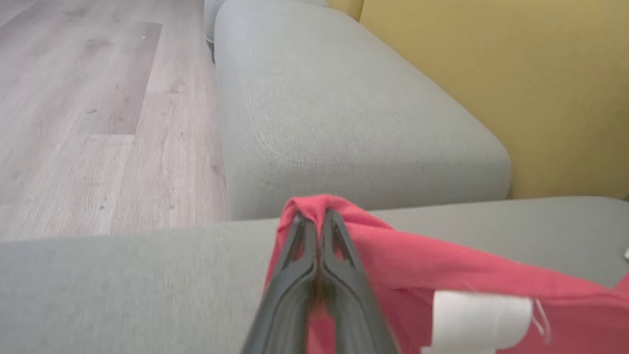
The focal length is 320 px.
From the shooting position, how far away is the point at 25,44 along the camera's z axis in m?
1.42

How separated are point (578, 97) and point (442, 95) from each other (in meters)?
0.29

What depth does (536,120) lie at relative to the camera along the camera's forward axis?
0.68 m

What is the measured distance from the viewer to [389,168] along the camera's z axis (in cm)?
55.9

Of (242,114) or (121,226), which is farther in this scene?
(121,226)

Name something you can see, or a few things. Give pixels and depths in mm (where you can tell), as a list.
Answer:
- garment (557,335)
- pale wooden floor (29,106): 1053 mm
- yellow backrest (518,54): 726 mm

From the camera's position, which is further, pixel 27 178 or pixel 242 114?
pixel 27 178

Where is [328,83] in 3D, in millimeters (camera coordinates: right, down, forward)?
(30, -200, 692)

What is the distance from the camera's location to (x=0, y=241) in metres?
0.66

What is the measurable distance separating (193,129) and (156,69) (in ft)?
1.76

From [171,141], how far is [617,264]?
1116mm

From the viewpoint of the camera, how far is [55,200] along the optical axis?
2.540ft

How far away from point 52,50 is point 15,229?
3.666 feet

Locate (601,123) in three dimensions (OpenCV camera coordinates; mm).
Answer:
(538, -100, 580)

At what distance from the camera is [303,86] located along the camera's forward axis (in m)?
0.67

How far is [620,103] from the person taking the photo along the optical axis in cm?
55.3

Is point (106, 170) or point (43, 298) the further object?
point (106, 170)

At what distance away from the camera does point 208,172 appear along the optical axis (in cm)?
97.6
